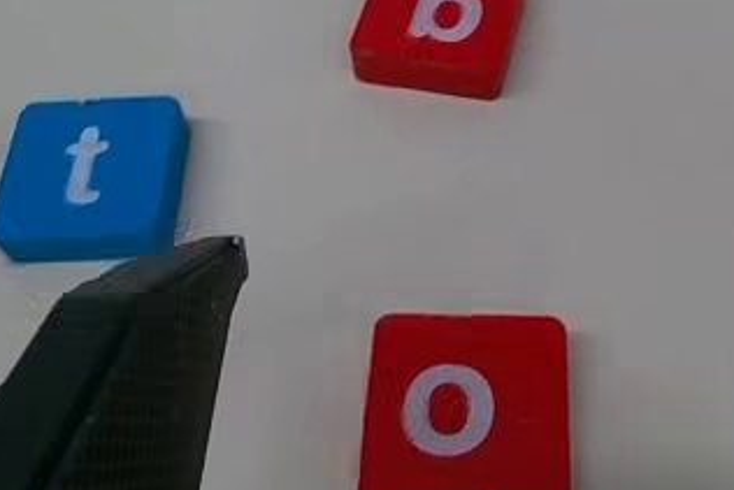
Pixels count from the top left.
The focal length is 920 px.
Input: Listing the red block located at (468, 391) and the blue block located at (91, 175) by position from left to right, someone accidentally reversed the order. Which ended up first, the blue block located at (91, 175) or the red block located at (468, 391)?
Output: the red block
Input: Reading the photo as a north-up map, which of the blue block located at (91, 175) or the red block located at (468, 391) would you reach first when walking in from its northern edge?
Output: the blue block
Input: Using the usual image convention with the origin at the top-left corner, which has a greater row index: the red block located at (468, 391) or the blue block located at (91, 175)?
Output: the red block
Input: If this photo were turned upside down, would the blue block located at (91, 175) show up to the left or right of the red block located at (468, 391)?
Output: right
